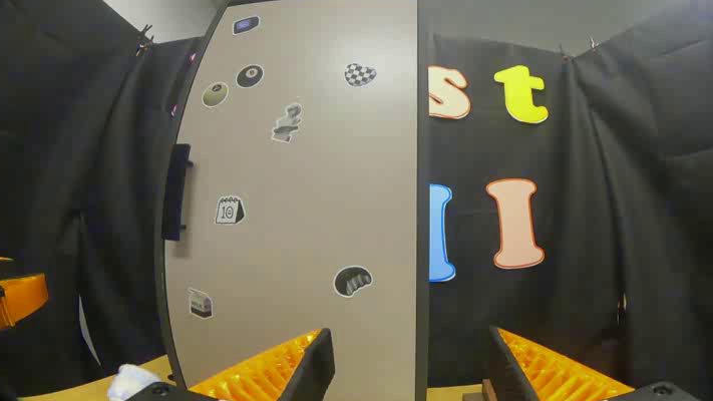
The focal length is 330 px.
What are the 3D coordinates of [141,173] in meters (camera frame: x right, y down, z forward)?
(-0.734, -0.098, 0.910)

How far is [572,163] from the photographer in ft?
2.548

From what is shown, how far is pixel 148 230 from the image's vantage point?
87.3 cm

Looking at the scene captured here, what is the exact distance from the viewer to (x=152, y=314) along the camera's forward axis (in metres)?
0.808

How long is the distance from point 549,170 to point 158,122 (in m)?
1.298

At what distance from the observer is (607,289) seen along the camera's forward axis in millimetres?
625

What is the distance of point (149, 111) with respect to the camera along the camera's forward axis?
94.8 centimetres

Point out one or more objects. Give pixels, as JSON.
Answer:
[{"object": "cabinet", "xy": [309, 233]}]

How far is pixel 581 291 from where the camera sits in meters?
0.692

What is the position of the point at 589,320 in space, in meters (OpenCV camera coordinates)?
(0.614, 0.379, 0.645)

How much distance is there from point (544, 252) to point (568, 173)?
0.281 m

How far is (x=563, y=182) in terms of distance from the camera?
32.07 inches

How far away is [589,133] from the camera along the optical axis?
73.9 cm
